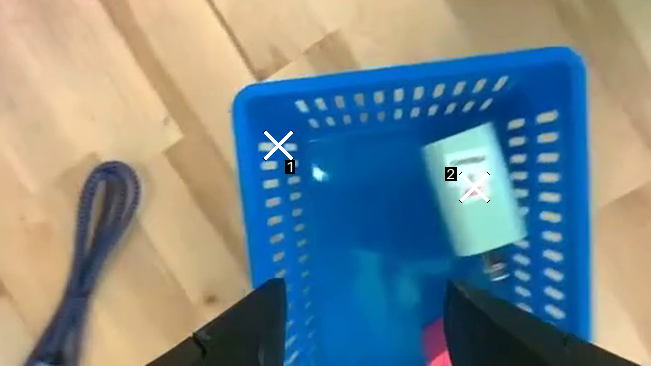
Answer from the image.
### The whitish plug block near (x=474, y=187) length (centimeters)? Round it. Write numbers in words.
four centimetres

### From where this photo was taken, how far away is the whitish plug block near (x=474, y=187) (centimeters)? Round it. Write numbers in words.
sixteen centimetres

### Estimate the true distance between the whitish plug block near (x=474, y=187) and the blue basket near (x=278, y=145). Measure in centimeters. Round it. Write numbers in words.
eight centimetres

